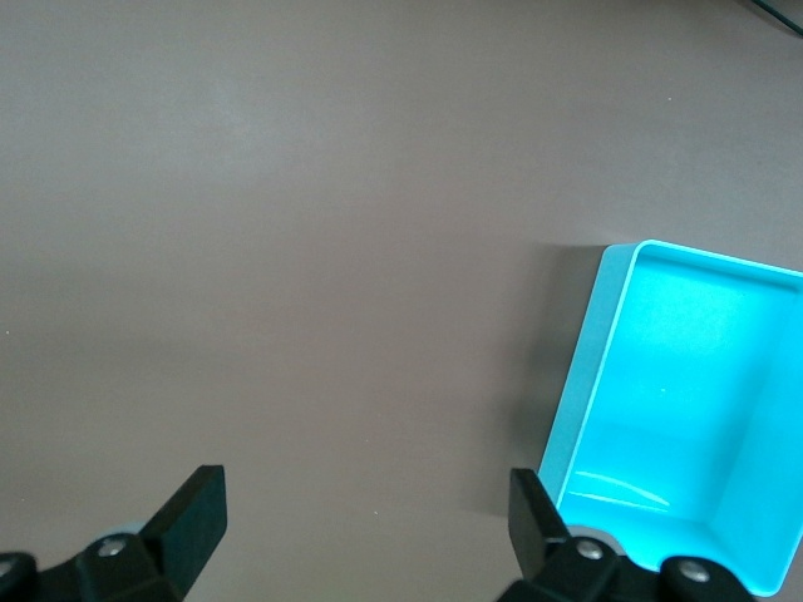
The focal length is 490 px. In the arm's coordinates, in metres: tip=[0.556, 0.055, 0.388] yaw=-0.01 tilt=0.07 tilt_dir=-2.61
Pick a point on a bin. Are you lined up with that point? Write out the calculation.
Bin: pixel (589, 375)
Spot straight below the gripper: (411, 303)
Offset right in the picture ≈ 0.175 m
Offset up in the picture ≈ -0.059 m
Picture right, in the arm's axes = (cos(yaw), sin(yaw)) = (cos(-0.01), sin(-0.01)) = (1.000, -0.010)
Picture up, in the arm's axes = (-sin(yaw), cos(yaw)) = (0.010, 1.000)
Move = offset right · picture right + offset up · picture up = 0.175 · (1.000, -0.010) + (-0.059) · (0.010, 1.000) = (0.174, -0.061) m
New position = tip + move = (0.556, 0.055) + (0.174, -0.061) = (0.730, -0.006) m
Distance to move = √(0.174² + (-0.061)²) = 0.184 m
Lined up (within 0.02 m)? 0.184 ≥ 0.02, so no
